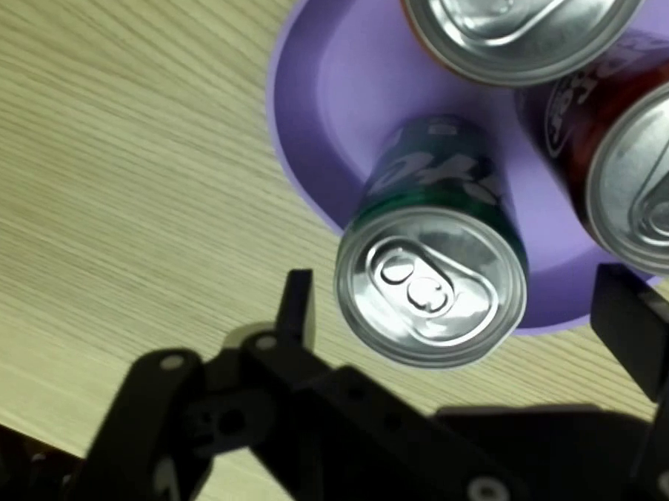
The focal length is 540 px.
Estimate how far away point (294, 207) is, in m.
0.268
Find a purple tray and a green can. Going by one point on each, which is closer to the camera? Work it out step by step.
Purple tray: pixel (356, 80), depth ≈ 23.6 cm
Green can: pixel (432, 269), depth ≈ 14.9 cm
Compare the depths: 14.9 < 23.6
Closer to the camera: green can
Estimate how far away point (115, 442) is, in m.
0.086
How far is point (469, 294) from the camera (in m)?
0.151
